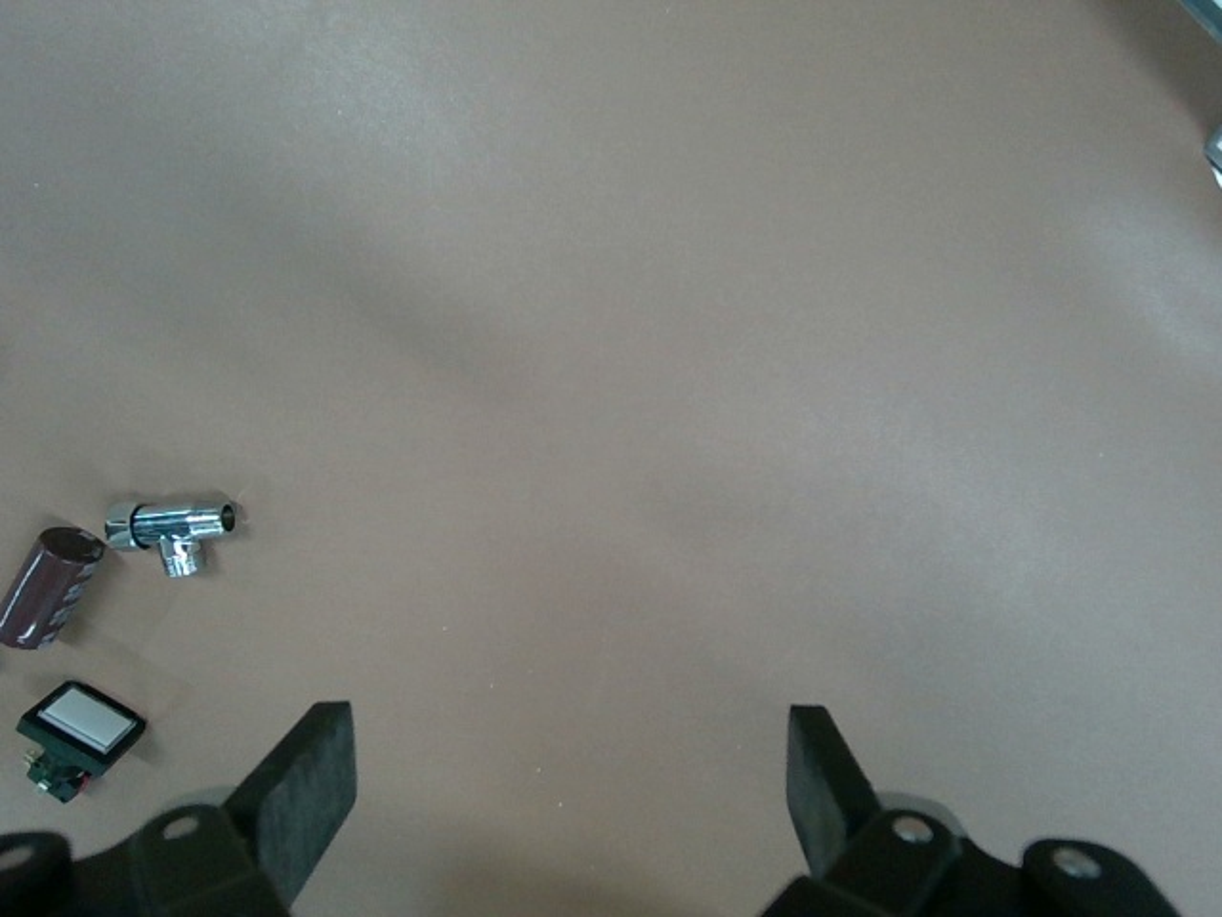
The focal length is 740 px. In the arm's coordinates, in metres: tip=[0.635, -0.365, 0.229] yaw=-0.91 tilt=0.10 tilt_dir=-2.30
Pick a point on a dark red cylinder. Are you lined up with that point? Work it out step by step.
Dark red cylinder: at (48, 587)
Where the gripper would land: (589, 500)
Offset right in the picture ≈ -0.280 m
Offset up in the picture ≈ -0.037 m
Picture right, in the arm's axes = (cos(yaw), sin(yaw)) = (cos(-0.91), sin(-0.91)) = (0.614, -0.790)
Picture up, in the arm's axes = (-sin(yaw), cos(yaw)) = (0.790, 0.614)
Move = offset right × picture right + offset up × picture up = -0.280 × (0.614, -0.790) + (-0.037) × (0.790, 0.614) = (-0.201, 0.198) m
Goal = tip + move = (0.635, -0.365) + (-0.201, 0.198) = (0.434, -0.167) m
Distance to move = √((-0.201)² + 0.198²) = 0.282 m
Lined up (within 0.02 m)? 0.282 ≥ 0.02, so no
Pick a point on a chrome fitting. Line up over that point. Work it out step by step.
Chrome fitting: at (172, 530)
Where the gripper would land: (589, 500)
Offset right in the picture ≈ -0.214 m
Offset up in the picture ≈ -0.008 m
Picture right, in the arm's axes = (cos(yaw), sin(yaw)) = (cos(-0.91), sin(-0.91)) = (0.614, -0.790)
Picture up, in the arm's axes = (-sin(yaw), cos(yaw)) = (0.790, 0.614)
Move = offset right × picture right + offset up × picture up = -0.214 × (0.614, -0.790) + (-0.008) × (0.790, 0.614) = (-0.138, 0.164) m
Goal = tip + move = (0.635, -0.365) + (-0.138, 0.164) = (0.497, -0.201) m
Distance to move = √((-0.138)² + 0.164²) = 0.214 m
Lined up before moving (within 0.02 m)? 0.214 ≥ 0.02, so no
